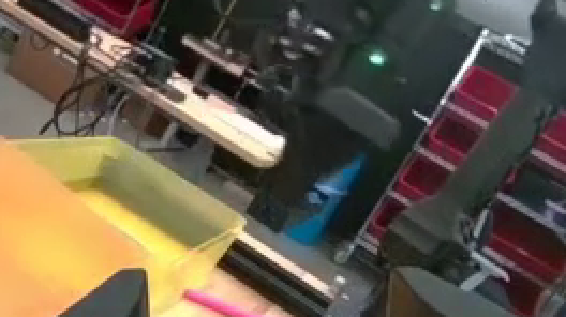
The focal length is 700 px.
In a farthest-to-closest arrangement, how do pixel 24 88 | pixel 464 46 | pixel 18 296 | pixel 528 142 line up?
pixel 464 46, pixel 24 88, pixel 528 142, pixel 18 296

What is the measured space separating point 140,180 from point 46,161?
0.510 feet

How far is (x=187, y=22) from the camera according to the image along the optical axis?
515.4cm

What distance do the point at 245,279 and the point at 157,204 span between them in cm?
13.2

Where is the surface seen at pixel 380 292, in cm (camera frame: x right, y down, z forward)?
(10.6, 14.9, 78.0)

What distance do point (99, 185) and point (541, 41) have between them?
0.500m

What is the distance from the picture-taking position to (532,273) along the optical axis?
4171mm

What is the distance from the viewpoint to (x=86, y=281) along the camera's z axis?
0.519 metres

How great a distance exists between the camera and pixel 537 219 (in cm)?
415.7

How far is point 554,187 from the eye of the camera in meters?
4.236

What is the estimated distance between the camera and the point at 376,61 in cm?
53.7

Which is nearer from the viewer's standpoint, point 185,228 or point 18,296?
point 18,296

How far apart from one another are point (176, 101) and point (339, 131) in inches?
65.60

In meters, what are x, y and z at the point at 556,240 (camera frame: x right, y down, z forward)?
(1.552, 0.477, 4.132)

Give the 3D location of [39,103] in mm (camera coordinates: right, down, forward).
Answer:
(-1560, -350, 4324)

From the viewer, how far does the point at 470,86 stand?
4.674 m

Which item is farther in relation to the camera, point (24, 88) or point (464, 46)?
point (464, 46)

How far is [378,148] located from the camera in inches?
20.55

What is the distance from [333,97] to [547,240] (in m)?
3.971

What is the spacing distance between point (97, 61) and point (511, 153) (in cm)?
165.0

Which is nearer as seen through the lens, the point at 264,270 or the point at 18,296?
the point at 18,296

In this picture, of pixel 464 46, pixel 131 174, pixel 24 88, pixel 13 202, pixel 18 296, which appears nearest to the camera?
pixel 18 296

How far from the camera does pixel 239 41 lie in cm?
513.7
